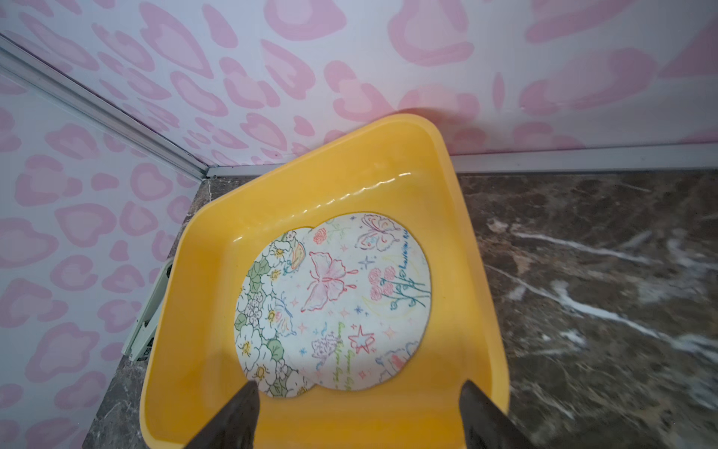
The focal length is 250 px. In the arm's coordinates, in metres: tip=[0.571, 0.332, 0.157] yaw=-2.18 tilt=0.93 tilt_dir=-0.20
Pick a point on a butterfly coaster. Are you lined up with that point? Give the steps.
Butterfly coaster: pixel (350, 296)
Going straight down, the gripper lands at: (436, 347)
Gap right in the picture ≈ -0.083 m
Gap up in the picture ≈ 0.042 m
Picture right, in the arm's axes = (cos(yaw), sin(yaw)) = (cos(-2.18), sin(-2.18)) = (-0.572, -0.820)
Picture up, in the arm's axes = (-sin(yaw), cos(yaw)) = (0.820, -0.572)
Move = gap right · picture right + gap up · picture up = -0.083 · (-0.572, -0.820) + 0.042 · (0.820, -0.572) = (0.082, 0.044) m
Target = tip + move = (0.571, 0.332) + (0.082, 0.044) = (0.653, 0.376) m
Distance to move = √(0.082² + 0.044²) = 0.093 m
Lined up (within 0.02 m)? 0.093 ≥ 0.02, so no
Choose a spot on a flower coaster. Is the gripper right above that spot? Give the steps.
Flower coaster: pixel (260, 311)
Going straight down, the gripper lands at: (436, 347)
Gap right in the picture ≈ -0.213 m
Gap up in the picture ≈ 0.031 m
Picture right, in the arm's axes = (cos(yaw), sin(yaw)) = (cos(-2.18), sin(-2.18)) = (-0.572, -0.820)
Picture up, in the arm's axes = (-sin(yaw), cos(yaw)) = (0.820, -0.572)
Move = gap right · picture right + gap up · picture up = -0.213 · (-0.572, -0.820) + 0.031 · (0.820, -0.572) = (0.147, 0.157) m
Target = tip + move = (0.571, 0.332) + (0.147, 0.157) = (0.718, 0.489) m
Distance to move = √(0.147² + 0.157²) = 0.215 m
Lined up (within 0.02 m)? 0.215 ≥ 0.02, so no
